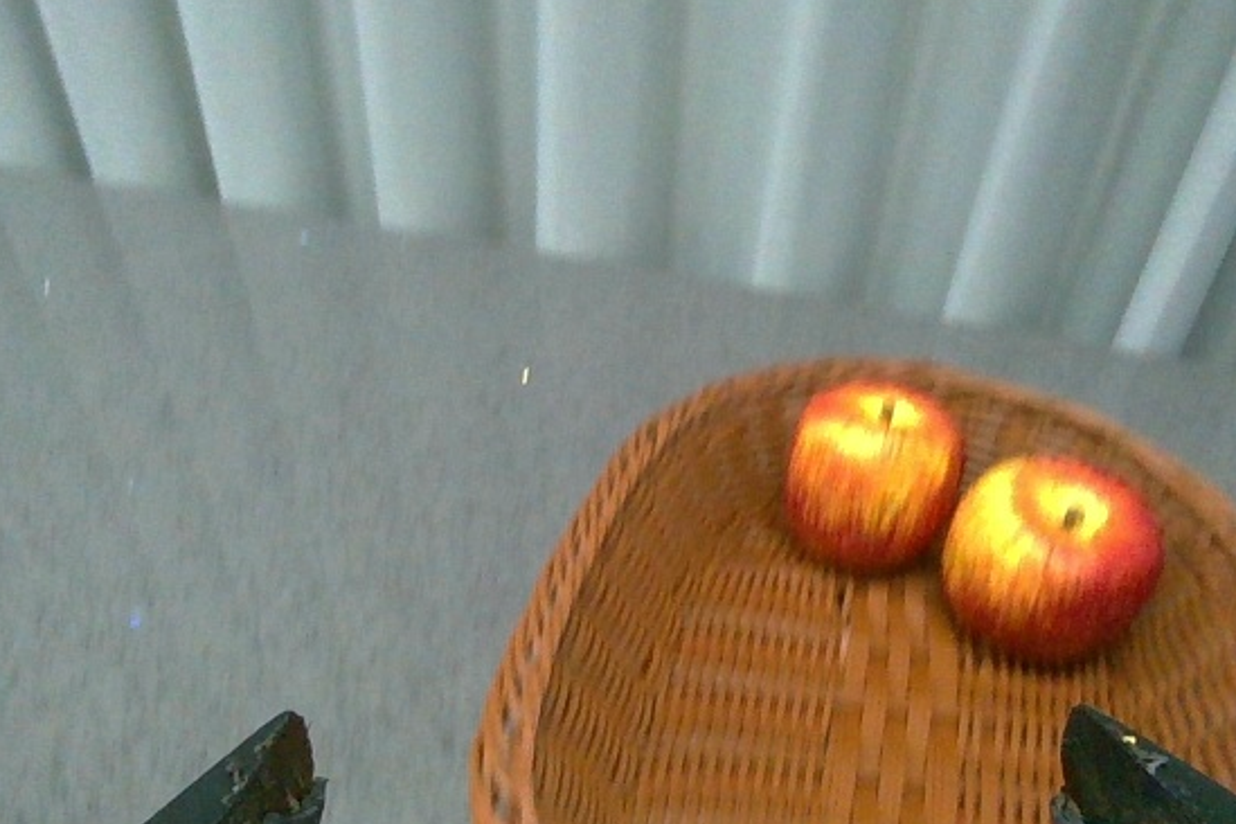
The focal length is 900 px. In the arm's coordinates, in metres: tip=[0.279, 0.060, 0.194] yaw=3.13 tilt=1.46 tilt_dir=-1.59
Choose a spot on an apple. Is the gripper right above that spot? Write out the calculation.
Apple: pixel (1052, 559)
Spot straight below the gripper: below the picture
Gap right in the picture ~ 0.146 m
Gap up in the picture ~ 0.161 m
Picture right, in the arm's axes = (cos(yaw), sin(yaw)) = (cos(3.13), sin(3.13)) = (-1.000, 0.012)
Picture up, in the arm's axes = (-sin(yaw), cos(yaw)) = (-0.012, -1.000)
Move = gap right * picture right + gap up * picture up = 0.146 * (-1.000, 0.012) + 0.161 * (-0.012, -1.000) = (-0.148, -0.159) m
Target = tip + move = (0.279, 0.060) + (-0.148, -0.159) = (0.131, -0.099) m
Distance to move = sqrt((-0.148)**2 + (-0.159)**2) = 0.217 m
Lined up (within 0.02 m)? 0.217 >= 0.02, so no
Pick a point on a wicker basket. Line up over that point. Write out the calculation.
Wicker basket: pixel (762, 791)
Spot straight below the gripper: below the picture
Gap right in the picture ~ 0.052 m
Gap up in the picture ~ 0.116 m
Picture right, in the arm's axes = (cos(yaw), sin(yaw)) = (cos(3.13), sin(3.13)) = (-1.000, 0.012)
Picture up, in the arm's axes = (-sin(yaw), cos(yaw)) = (-0.012, -1.000)
Move = gap right * picture right + gap up * picture up = 0.052 * (-1.000, 0.012) + 0.116 * (-0.012, -1.000) = (-0.053, -0.115) m
Target = tip + move = (0.279, 0.060) + (-0.053, -0.115) = (0.226, -0.055) m
Distance to move = sqrt((-0.053)**2 + (-0.115)**2) = 0.127 m
Lined up to begin with (within 0.02 m)? 0.127 >= 0.02, so no
